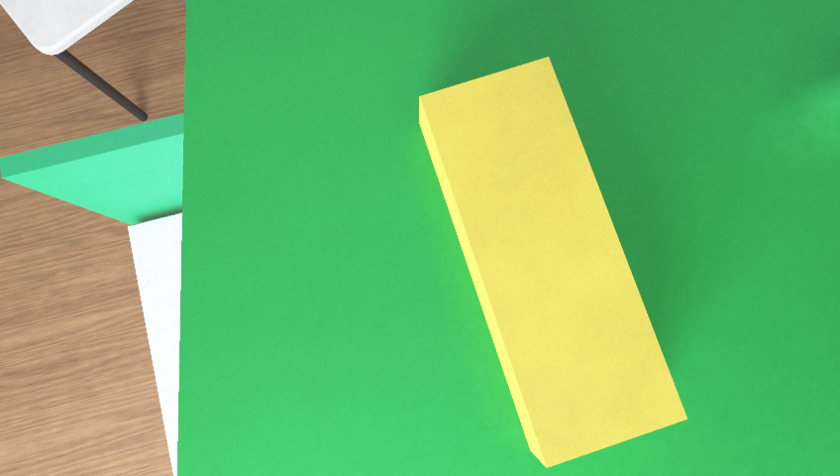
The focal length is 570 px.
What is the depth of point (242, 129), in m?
0.249
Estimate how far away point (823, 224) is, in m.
0.243
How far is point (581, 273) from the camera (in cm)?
21.0
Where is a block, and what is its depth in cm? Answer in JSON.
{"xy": [547, 264], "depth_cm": 21.0}
